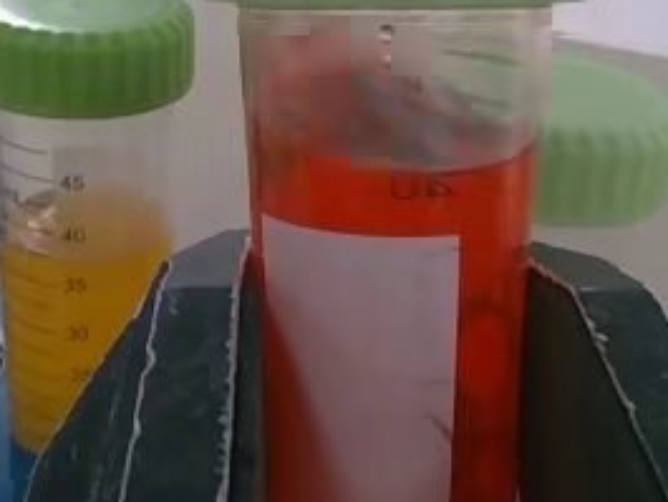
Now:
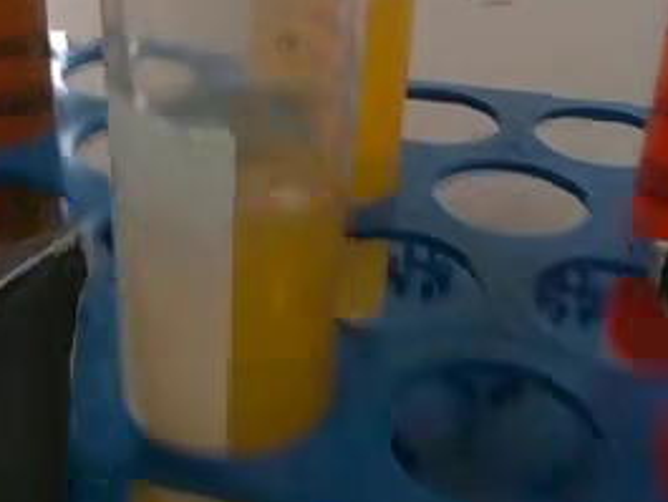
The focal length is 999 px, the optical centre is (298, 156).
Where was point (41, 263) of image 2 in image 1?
on the gripper
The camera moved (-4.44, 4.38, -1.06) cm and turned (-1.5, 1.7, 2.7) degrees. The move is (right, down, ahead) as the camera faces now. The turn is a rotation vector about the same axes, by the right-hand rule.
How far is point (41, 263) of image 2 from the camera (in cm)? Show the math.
Match in image 1: it moves with the camera, so can't triangulate
Estimated depth ≈ 8.6 cm
